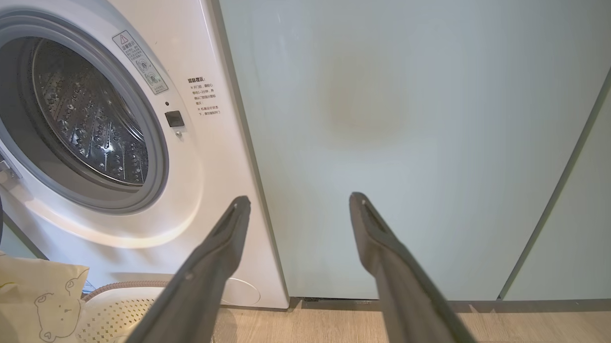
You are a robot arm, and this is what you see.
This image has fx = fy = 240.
i need the depth for point (x=155, y=247)
Answer in a sentence.
From the lens, point (x=155, y=247) is about 0.475 meters away.
Can you estimate how far point (x=161, y=177) is from point (x=344, y=74)? Answer in a sentence.
Measured point to point, point (x=344, y=74) and point (x=161, y=177) are 0.333 meters apart.
Please tell me the depth of point (x=124, y=87) as seen from the camera. Answer in a sentence.
The camera sees point (x=124, y=87) at a depth of 0.317 meters.
Work out how far point (x=344, y=74) is from the camera's viewpoint. Answer in a sentence.
The camera's distance to point (x=344, y=74) comes out to 0.276 meters.
depth check: point (x=59, y=27) vs point (x=161, y=177), which is farther
Answer in a sentence.
Comparing point (x=161, y=177) and point (x=59, y=27), the more distant object is point (x=161, y=177).
how far point (x=59, y=27) from point (x=124, y=87)
Answer in a sentence.
The direct distance between point (x=59, y=27) and point (x=124, y=87) works out to 0.103 meters.
